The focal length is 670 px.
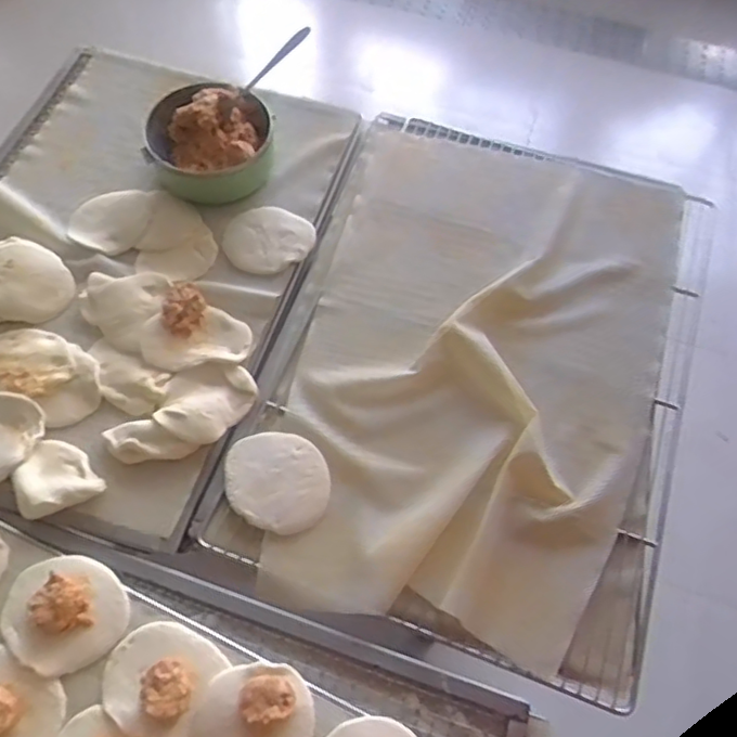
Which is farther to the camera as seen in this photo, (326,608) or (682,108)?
(682,108)

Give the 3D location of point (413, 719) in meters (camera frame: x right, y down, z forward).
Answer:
(0.036, 0.283, 0.538)

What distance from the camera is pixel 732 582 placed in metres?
1.459

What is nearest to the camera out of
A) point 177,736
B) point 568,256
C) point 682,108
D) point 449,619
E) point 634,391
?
point 177,736

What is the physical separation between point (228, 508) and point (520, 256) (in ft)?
1.400

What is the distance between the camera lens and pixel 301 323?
0.714 m

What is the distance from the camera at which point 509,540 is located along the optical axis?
1.991 ft

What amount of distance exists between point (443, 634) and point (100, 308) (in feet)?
1.548

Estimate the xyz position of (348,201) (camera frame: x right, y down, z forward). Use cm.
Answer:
(-2.4, -20.3, 80.9)

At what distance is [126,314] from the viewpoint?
691 millimetres

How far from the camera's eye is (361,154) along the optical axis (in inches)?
33.83

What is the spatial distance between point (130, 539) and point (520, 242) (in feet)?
1.714

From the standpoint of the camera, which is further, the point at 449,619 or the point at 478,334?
the point at 478,334

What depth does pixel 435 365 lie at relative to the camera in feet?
2.195

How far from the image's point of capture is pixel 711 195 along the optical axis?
193.1 centimetres

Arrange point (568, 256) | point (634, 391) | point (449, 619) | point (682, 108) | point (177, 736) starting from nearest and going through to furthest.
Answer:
point (177, 736) → point (449, 619) → point (634, 391) → point (568, 256) → point (682, 108)

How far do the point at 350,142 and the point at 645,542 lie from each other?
586 millimetres

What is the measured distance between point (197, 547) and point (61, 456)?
6.30 inches

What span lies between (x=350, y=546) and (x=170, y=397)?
232mm

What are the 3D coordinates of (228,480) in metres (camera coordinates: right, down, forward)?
(-0.131, 0.105, 0.623)

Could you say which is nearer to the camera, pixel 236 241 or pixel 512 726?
pixel 512 726

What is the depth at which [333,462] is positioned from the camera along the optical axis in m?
0.638

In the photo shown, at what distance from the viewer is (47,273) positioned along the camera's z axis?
72.2 centimetres
